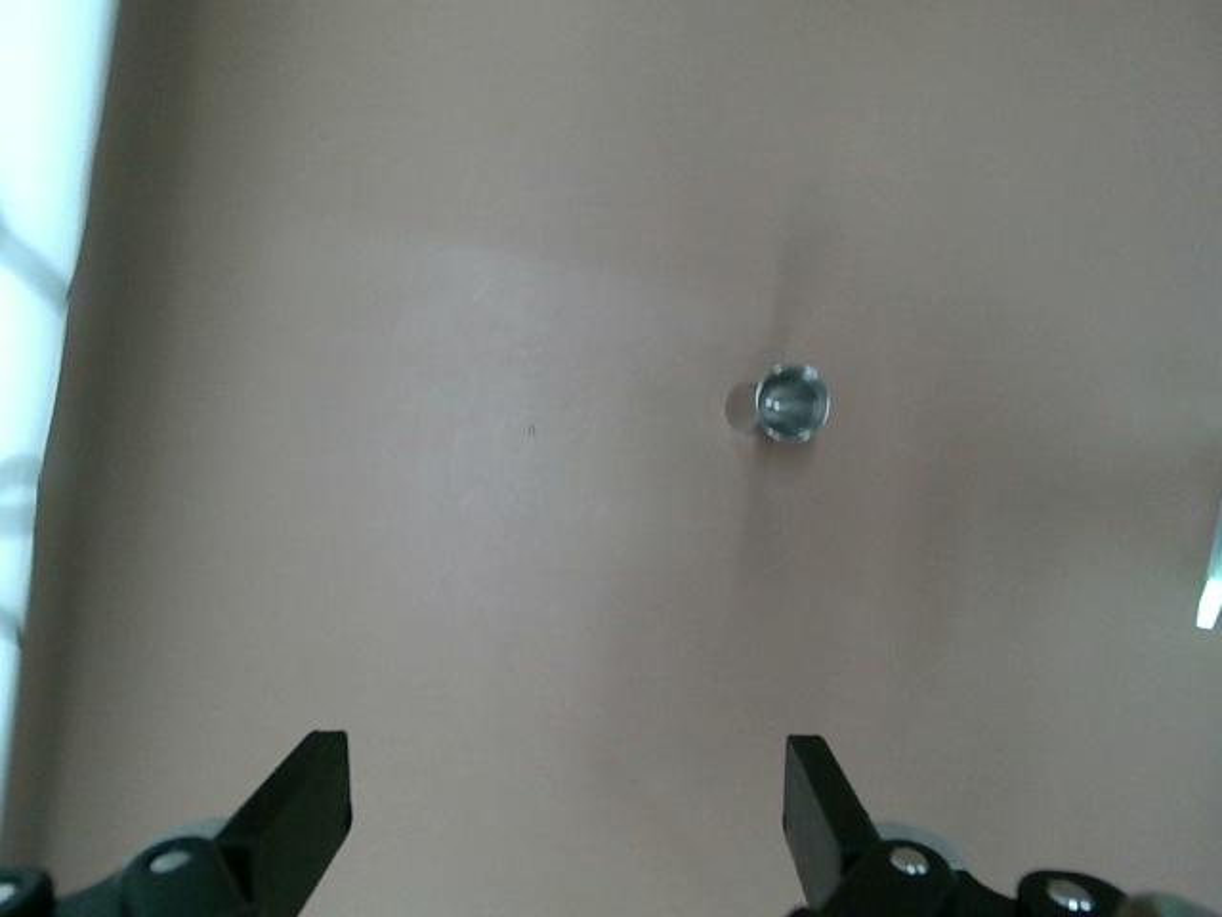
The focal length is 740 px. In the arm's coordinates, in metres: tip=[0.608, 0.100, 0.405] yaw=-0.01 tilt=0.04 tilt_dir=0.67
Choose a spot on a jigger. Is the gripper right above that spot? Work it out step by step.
Jigger: at (793, 404)
Spot straight below the gripper: (589, 513)
Error right in the picture: about 0.159 m
Error up in the picture: about 0.081 m
Picture right, in the arm's axes = (cos(yaw), sin(yaw)) = (cos(-0.01), sin(-0.01)) = (1.000, -0.010)
Picture up, in the arm's axes = (-sin(yaw), cos(yaw)) = (0.010, 1.000)
Move = error right * picture right + error up * picture up = 0.159 * (1.000, -0.010) + 0.081 * (0.010, 1.000) = (0.160, 0.079) m
Goal = tip + move = (0.608, 0.100) + (0.160, 0.079) = (0.768, 0.179) m
Distance to move = sqrt(0.160^2 + 0.079^2) = 0.178 m
Lined up (within 0.02 m)? 0.178 >= 0.02, so no
